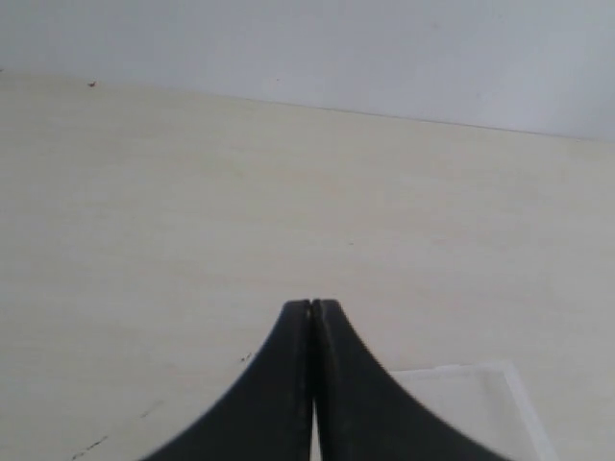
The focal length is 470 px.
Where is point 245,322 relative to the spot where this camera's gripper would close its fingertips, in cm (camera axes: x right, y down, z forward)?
(-5.1, 6.1, 27.0)

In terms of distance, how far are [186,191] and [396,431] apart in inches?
17.66

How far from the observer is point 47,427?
31.9 cm

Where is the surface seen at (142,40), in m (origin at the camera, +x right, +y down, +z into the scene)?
(-0.193, -0.200, 0.566)

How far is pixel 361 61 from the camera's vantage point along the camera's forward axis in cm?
57.5

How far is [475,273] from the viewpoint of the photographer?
17.90 inches

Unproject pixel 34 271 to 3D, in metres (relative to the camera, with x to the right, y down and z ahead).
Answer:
(-0.229, 0.052, 0.402)

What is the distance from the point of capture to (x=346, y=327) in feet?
0.327

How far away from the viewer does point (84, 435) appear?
12.51 inches

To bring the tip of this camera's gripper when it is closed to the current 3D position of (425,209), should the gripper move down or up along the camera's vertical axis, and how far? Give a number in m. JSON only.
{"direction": "up", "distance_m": 0.031}

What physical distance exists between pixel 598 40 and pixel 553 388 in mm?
397

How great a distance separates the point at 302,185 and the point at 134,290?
205 millimetres

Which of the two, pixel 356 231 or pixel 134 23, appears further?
pixel 134 23

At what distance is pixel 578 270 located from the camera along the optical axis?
0.472m

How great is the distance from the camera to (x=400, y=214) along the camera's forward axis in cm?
49.9

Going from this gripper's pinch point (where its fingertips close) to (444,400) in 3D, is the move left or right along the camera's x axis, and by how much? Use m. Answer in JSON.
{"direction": "right", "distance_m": 0.104}

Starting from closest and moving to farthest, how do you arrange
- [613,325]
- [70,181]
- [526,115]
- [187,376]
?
[187,376], [613,325], [70,181], [526,115]

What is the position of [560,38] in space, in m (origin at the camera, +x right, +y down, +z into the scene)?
(0.290, -0.194, 0.544)

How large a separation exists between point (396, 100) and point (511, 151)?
159mm

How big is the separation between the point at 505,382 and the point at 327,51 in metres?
0.399

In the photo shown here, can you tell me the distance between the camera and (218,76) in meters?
0.597

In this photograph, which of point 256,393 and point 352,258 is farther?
point 352,258

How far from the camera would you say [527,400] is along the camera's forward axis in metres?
0.369

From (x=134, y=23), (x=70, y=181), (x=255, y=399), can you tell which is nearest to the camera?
(x=255, y=399)

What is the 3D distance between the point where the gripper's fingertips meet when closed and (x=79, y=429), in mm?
278

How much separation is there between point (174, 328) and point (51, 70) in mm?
412

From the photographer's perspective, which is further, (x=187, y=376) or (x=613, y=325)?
(x=613, y=325)
